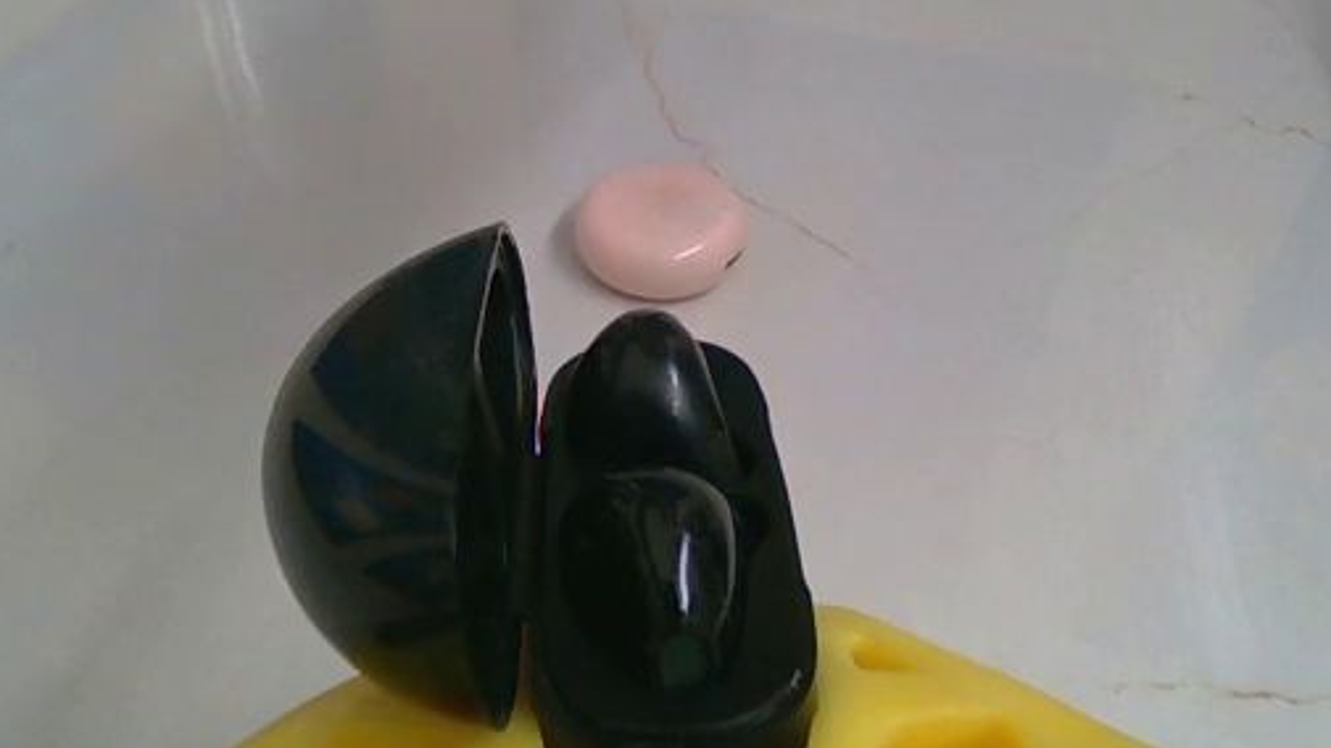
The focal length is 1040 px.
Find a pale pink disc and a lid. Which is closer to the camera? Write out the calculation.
Pale pink disc: pixel (660, 225), depth ~ 28.9 cm
Lid: pixel (396, 467), depth ~ 6.4 cm
Depths: 6.4 < 28.9
Answer: lid
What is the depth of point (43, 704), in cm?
20.1
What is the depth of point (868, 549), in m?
0.234
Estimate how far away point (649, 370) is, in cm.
8.6
